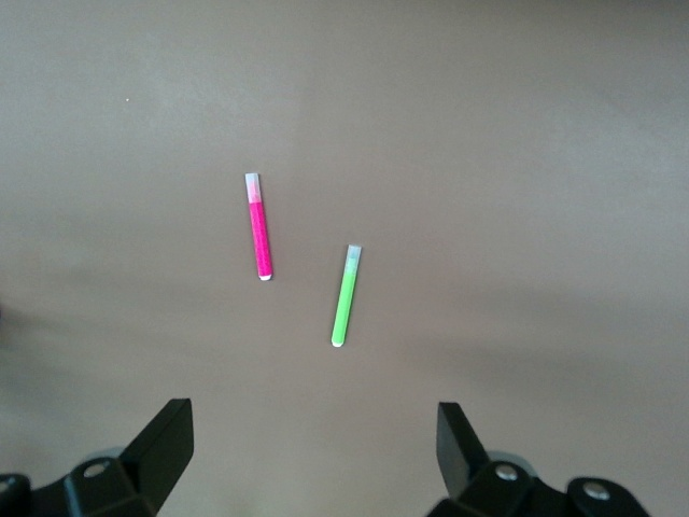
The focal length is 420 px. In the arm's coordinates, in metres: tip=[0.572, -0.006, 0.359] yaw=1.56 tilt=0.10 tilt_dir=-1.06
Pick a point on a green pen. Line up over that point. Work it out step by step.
Green pen: pixel (355, 250)
Where the gripper would land: (360, 260)
Offset right in the picture: about -0.006 m
Offset up in the picture: about 0.013 m
Picture right, in the arm's axes = (cos(yaw), sin(yaw)) = (cos(1.56), sin(1.56)) = (0.011, 1.000)
Picture up, in the arm's axes = (-sin(yaw), cos(yaw)) = (-1.000, 0.011)
Move = offset right * picture right + offset up * picture up = -0.006 * (0.011, 1.000) + 0.013 * (-1.000, 0.011) = (-0.013, -0.006) m
Target = tip + move = (0.572, -0.006) + (-0.013, -0.006) = (0.559, -0.012) m
Length of the move = sqrt((-0.013)^2 + (-0.006)^2) = 0.014 m
Lined up to begin with (within 0.02 m)? 0.014 < 0.02, so yes
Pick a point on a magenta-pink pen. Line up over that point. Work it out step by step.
Magenta-pink pen: pixel (262, 250)
Where the gripper would land: (360, 260)
Offset right in the picture: about -0.122 m
Offset up in the picture: about 0.014 m
Picture right, in the arm's axes = (cos(yaw), sin(yaw)) = (cos(1.56), sin(1.56)) = (0.011, 1.000)
Picture up, in the arm's axes = (-sin(yaw), cos(yaw)) = (-1.000, 0.011)
Move = offset right * picture right + offset up * picture up = -0.122 * (0.011, 1.000) + 0.014 * (-1.000, 0.011) = (-0.015, -0.122) m
Target = tip + move = (0.572, -0.006) + (-0.015, -0.122) = (0.557, -0.128) m
Length of the move = sqrt((-0.015)^2 + (-0.122)^2) = 0.123 m
Lined up to begin with (within 0.02 m)? 0.123 >= 0.02, so no
